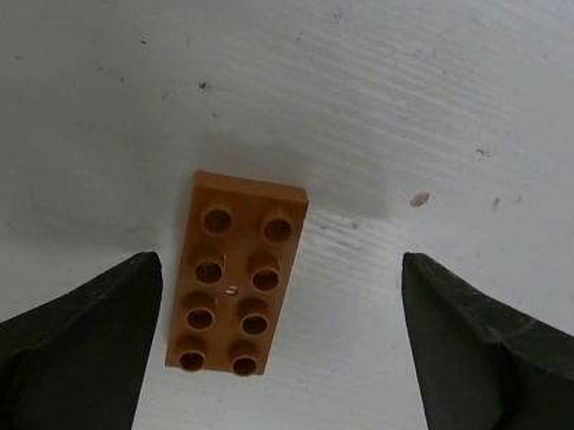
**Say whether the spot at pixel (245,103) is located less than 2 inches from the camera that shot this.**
no

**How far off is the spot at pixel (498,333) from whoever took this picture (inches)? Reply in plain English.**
Looking through the camera, the spot at pixel (498,333) is about 3.4 inches away.

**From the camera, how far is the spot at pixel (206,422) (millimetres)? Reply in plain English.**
The distance from the camera to the spot at pixel (206,422) is 194 millimetres.

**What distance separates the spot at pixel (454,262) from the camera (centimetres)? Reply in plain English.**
From the lens, the spot at pixel (454,262) is about 17.2 centimetres away.

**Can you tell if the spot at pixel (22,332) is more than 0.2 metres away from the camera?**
no

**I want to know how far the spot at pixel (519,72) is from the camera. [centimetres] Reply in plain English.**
Measured from the camera, the spot at pixel (519,72) is 14.5 centimetres away.

